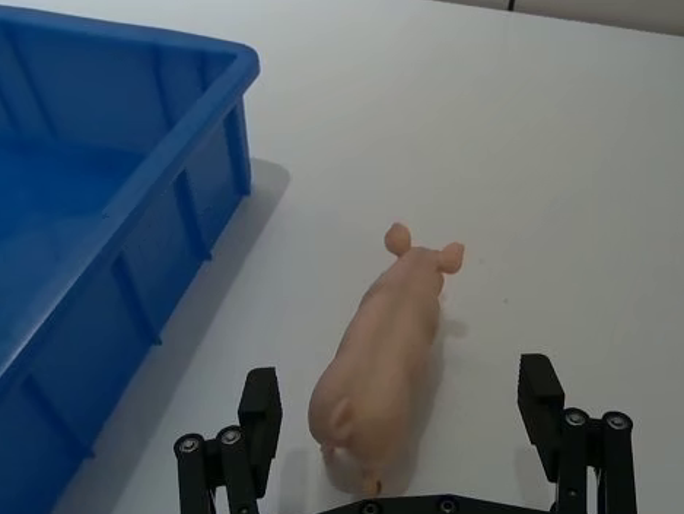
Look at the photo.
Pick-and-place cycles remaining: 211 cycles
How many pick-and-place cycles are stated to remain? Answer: 211 cycles
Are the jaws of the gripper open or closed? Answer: The jaws of the gripper are open.
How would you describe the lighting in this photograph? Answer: Rather dim, with soft shadows
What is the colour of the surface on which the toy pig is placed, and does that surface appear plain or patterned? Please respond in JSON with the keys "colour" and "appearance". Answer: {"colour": "white", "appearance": "plain"}
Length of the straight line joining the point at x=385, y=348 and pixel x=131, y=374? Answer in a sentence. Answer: It comes to 10.3 cm.
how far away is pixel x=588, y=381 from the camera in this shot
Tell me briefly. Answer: Approximately 22.0 cm.
